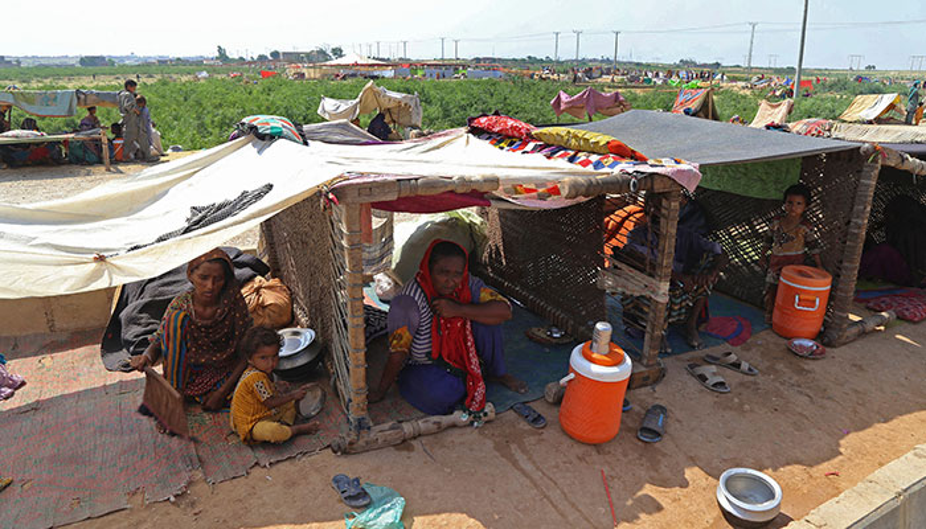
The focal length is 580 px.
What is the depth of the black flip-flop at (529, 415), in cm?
350.5
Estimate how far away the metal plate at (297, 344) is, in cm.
395.1
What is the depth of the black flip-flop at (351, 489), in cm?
283.2
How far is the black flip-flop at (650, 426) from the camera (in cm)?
343.8
